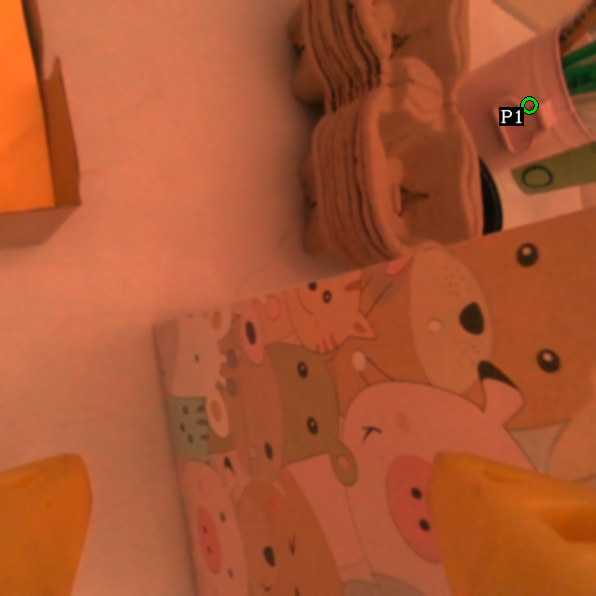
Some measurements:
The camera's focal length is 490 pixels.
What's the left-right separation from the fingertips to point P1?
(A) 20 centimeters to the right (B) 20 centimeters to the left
(A) 20 centimeters to the right
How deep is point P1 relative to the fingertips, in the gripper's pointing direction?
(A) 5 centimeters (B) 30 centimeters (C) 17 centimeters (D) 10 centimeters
(B) 30 centimeters
